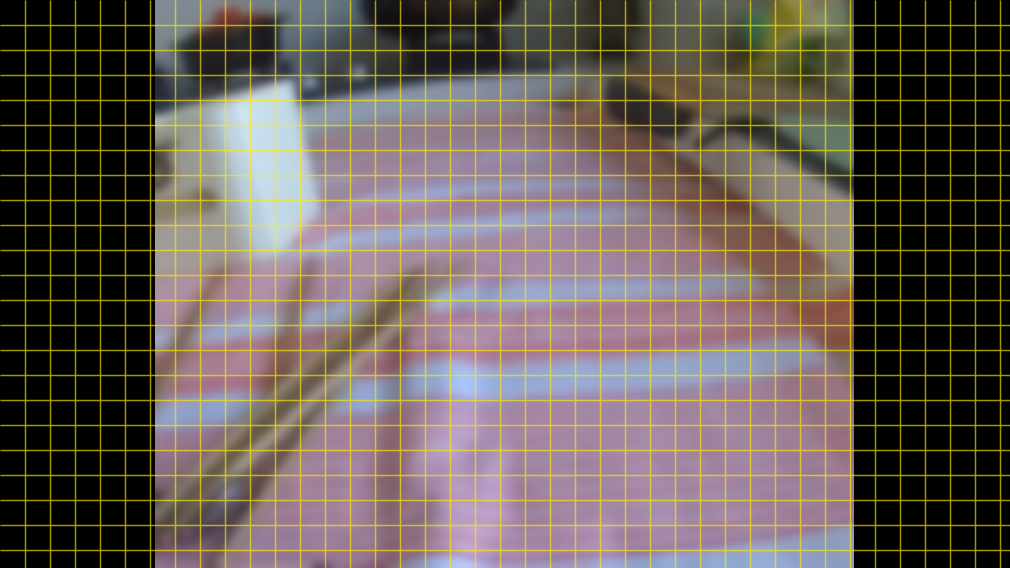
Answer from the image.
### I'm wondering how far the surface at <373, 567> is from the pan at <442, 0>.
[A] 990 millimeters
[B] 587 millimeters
A

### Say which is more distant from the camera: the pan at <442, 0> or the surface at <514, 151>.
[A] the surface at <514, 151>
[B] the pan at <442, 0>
B

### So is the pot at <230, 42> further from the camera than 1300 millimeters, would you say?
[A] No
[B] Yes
A

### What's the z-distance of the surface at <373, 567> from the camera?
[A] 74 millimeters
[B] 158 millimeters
B

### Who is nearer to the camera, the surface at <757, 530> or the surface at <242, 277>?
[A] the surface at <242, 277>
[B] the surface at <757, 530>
B

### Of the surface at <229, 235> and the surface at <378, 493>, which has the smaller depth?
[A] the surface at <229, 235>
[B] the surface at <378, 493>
B

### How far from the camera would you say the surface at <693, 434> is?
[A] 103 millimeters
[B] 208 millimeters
B

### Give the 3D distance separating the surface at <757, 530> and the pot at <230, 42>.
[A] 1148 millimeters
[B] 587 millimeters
A

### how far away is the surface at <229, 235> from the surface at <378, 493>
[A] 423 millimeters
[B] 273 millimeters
B

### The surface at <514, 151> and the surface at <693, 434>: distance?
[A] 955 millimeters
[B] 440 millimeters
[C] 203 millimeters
B

